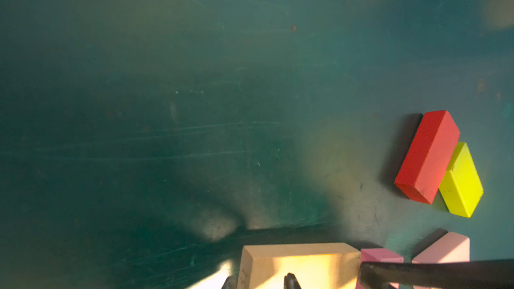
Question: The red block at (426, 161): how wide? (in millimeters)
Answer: 31

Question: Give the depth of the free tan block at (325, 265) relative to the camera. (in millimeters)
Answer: 113

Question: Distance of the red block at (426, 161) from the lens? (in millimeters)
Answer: 148

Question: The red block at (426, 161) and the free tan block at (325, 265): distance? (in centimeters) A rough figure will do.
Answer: 11

